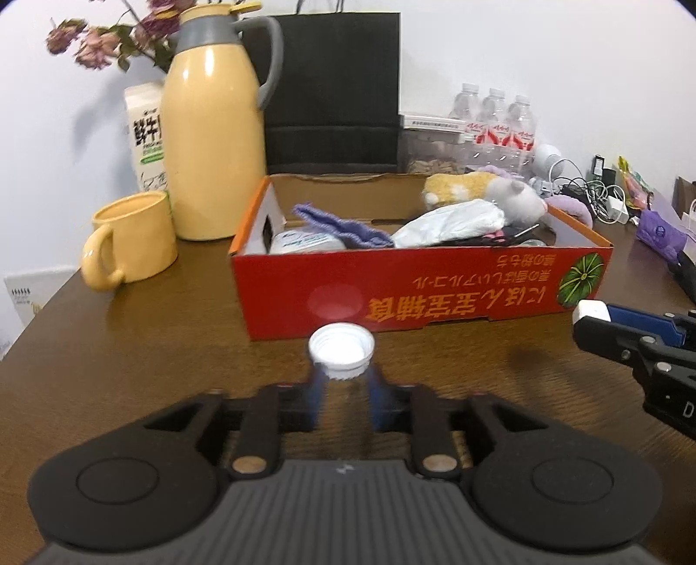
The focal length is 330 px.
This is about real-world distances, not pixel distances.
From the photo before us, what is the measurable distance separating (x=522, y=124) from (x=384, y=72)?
32.9 cm

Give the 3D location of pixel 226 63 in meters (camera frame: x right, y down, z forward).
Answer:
(-0.141, -0.269, 0.298)

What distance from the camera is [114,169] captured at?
55.4cm

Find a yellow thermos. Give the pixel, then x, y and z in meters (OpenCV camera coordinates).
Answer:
(213, 144), at (-0.155, -0.171, 0.331)

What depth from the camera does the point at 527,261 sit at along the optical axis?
218mm

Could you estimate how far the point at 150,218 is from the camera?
0.291 m

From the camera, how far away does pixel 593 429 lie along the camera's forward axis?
0.152 meters

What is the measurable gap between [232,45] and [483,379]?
1.439 ft

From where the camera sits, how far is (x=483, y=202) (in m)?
0.263

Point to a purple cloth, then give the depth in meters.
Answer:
(343,228), 0.262 meters

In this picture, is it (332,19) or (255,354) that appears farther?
(332,19)

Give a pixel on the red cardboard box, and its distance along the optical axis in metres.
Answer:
(417,299), 0.224 metres

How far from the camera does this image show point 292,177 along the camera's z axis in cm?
38.5

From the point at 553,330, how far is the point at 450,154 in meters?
0.364

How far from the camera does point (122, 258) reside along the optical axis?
28.4 cm

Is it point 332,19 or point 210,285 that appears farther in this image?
point 332,19

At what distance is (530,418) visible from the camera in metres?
0.074

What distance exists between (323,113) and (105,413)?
488 millimetres

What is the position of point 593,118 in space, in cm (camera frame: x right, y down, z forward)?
(62.4, -43.1, 55.0)

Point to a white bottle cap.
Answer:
[342,351]
